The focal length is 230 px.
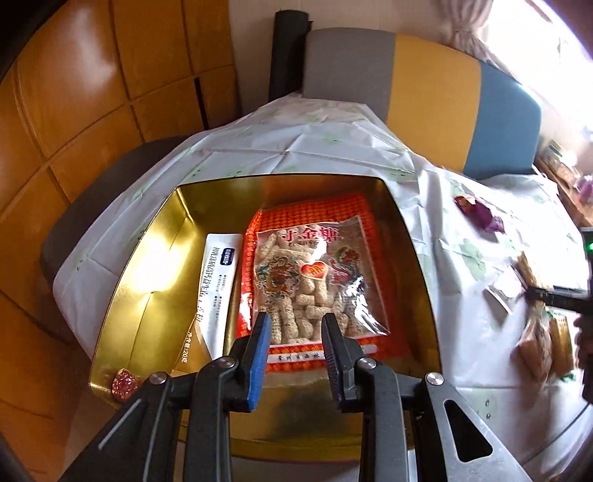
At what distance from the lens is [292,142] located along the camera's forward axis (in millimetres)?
422

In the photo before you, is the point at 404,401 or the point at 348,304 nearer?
the point at 404,401

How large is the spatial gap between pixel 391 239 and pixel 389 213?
32mm

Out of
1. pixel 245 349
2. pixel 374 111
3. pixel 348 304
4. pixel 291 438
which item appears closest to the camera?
pixel 245 349

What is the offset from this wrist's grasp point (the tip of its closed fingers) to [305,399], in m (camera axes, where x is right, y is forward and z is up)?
(0.009, 0.022, -0.075)

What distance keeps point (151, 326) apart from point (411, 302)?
10.05 inches

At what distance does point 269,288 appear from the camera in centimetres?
20.5

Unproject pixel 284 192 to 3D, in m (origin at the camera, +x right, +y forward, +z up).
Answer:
(-0.012, 0.278, 0.082)

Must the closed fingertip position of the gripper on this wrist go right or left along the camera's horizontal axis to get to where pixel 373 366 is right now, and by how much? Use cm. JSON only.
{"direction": "right", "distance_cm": 2.9}

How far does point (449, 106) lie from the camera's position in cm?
58.3

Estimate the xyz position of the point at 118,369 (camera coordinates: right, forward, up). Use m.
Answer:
(-0.172, 0.153, -0.109)

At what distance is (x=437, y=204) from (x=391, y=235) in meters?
0.132

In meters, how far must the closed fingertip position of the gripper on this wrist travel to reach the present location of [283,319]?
0.057

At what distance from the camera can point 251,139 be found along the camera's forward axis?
0.447 meters

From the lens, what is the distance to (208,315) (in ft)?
0.630

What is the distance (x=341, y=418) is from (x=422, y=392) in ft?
0.367

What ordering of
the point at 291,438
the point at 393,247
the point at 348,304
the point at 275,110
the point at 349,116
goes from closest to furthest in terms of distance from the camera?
the point at 291,438 → the point at 348,304 → the point at 393,247 → the point at 349,116 → the point at 275,110

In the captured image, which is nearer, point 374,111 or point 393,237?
point 393,237

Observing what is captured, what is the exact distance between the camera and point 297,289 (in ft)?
0.648

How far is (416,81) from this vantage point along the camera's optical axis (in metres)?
0.583

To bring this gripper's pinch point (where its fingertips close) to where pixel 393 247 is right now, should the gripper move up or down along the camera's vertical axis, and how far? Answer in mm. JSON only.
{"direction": "up", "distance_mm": 46}

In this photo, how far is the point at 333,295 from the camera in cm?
19.3

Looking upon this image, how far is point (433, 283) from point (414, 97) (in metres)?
0.836

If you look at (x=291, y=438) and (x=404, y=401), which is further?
(x=291, y=438)

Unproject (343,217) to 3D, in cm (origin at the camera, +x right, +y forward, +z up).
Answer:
(5.5, 24.8, 4.5)

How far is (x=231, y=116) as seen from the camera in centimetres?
111.2

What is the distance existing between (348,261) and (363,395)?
6.22 inches
